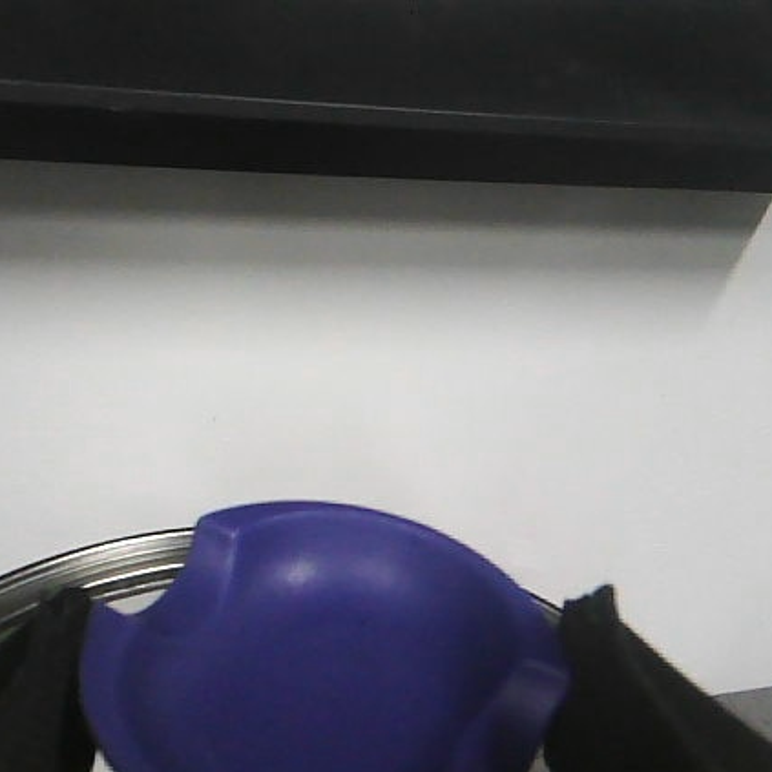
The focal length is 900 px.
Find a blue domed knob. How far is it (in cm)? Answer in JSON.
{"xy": [338, 692], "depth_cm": 11.8}
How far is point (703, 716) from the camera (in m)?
0.084
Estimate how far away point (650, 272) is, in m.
0.428
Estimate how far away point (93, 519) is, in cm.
38.6
